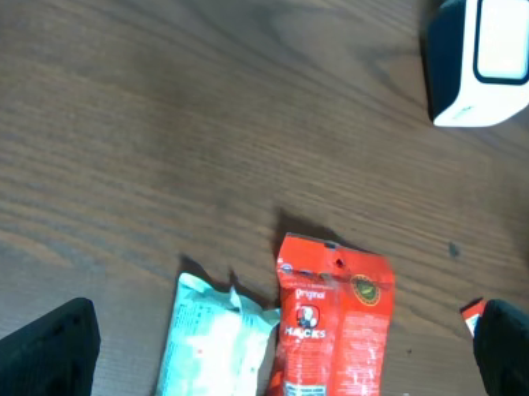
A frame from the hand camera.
**Question:** Given a maximum fingertip travel of 20 in, is the green packet @ [220, 322] out of reach of the gripper?
**Answer:** Nope.

**Question:** which direction does the larger red snack packet @ [336, 277] need to be dragged to reach the green packet @ [220, 322], right or left?
**Answer:** Left.

